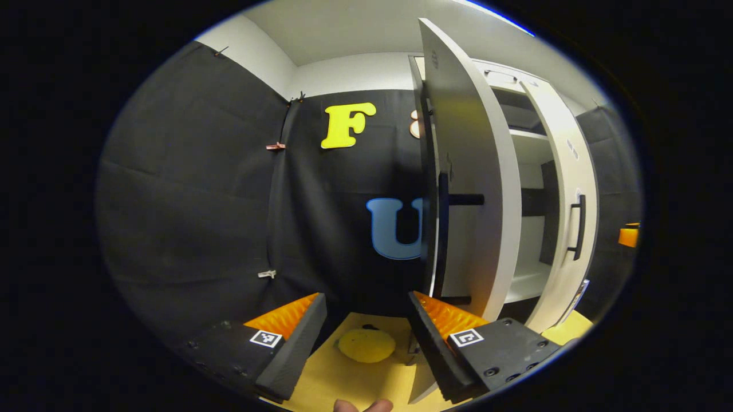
What margin of depth does the spot at pixel (412, 261) have over the spot at (366, 345)? Answer in metres.
0.373 metres
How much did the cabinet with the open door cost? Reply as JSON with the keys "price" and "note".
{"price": null, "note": "The photo doesn't show what the cabinet cost, so I can't tell."}
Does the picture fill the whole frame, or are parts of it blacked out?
Parts are blacked out, as the fisheye view is a rounded area with black around it, especially at the left and right.
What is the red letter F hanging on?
The letter F is actually yellow, and it's hanging on a black fabric backdrop.
